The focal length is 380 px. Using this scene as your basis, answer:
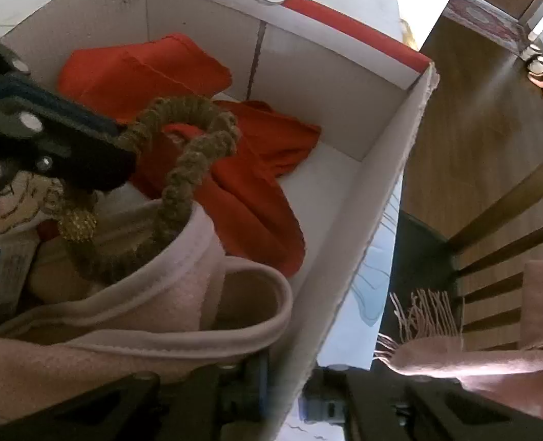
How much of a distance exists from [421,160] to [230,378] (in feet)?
4.383

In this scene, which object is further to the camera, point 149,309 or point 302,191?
point 302,191

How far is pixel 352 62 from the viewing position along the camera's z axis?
0.704 ft

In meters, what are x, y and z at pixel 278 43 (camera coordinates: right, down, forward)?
(0.003, -0.112, 0.225)

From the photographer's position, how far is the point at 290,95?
257 millimetres

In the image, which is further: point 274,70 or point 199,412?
point 274,70

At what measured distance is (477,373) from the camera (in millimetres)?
363

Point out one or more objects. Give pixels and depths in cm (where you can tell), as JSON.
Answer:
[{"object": "pink fleece garment", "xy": [128, 320], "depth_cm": 11.5}, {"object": "ring", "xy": [179, 177]}, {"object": "red cloth", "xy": [240, 177]}]

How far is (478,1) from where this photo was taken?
2.047 metres

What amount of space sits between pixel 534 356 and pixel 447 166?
1.105m

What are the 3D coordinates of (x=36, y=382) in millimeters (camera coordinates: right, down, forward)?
(-69, 45, 88)

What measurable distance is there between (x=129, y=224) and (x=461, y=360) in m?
0.397

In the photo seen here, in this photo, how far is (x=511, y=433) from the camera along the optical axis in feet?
0.165

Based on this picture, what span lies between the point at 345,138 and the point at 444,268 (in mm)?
448

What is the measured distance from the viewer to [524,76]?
71.07 inches

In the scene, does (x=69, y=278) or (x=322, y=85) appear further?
(x=322, y=85)

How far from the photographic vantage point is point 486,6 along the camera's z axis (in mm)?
2051

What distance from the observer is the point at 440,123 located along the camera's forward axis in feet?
4.574
